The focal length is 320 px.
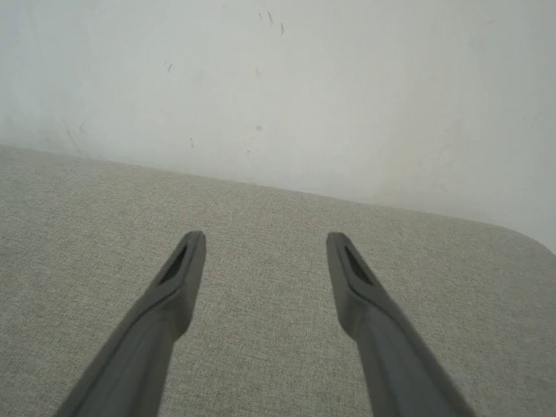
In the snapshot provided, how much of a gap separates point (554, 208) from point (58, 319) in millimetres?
681

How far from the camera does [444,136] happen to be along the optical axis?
48.9 centimetres

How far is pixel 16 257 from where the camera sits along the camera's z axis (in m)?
0.280

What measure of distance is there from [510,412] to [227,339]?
20.9 cm

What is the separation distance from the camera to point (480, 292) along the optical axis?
32.2 centimetres

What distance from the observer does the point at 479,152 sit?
1.616ft

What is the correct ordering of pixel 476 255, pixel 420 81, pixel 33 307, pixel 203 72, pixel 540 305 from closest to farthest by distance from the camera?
pixel 33 307, pixel 540 305, pixel 476 255, pixel 420 81, pixel 203 72

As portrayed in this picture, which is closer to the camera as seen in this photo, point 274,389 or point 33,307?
point 274,389

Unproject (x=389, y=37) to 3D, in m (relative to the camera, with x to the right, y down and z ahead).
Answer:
(0.149, -0.230, 0.426)

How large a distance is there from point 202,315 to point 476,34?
0.465 m

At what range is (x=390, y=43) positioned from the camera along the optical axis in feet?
1.413

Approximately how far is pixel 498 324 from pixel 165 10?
0.562 m

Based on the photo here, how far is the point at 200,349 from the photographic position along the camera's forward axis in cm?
23.4

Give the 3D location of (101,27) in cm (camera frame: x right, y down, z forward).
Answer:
(-28.1, -28.8, 48.5)

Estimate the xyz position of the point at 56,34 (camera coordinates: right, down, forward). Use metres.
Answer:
(-0.371, -0.290, 0.503)

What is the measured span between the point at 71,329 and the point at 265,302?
149 millimetres

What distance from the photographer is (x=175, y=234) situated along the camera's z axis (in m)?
0.333

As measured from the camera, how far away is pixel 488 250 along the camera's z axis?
0.392 meters

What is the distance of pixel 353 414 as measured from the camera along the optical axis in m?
0.215

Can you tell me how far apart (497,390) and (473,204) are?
1.224 feet

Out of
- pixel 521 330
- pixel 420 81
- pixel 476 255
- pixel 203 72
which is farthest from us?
pixel 203 72

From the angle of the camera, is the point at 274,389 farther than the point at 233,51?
No

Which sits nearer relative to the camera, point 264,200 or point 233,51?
point 264,200
